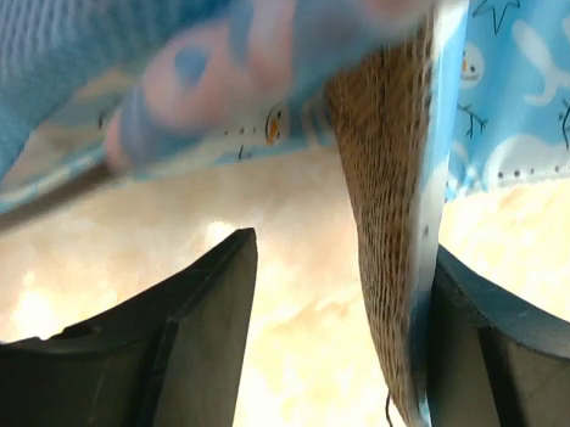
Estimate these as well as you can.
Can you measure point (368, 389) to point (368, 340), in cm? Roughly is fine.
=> ~3 centimeters
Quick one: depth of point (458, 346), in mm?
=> ~91 millimeters
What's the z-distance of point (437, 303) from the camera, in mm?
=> ~104 millimeters
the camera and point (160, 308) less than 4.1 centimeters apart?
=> No
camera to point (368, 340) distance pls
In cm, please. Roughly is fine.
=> ~28 centimeters
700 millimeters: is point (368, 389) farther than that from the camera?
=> No
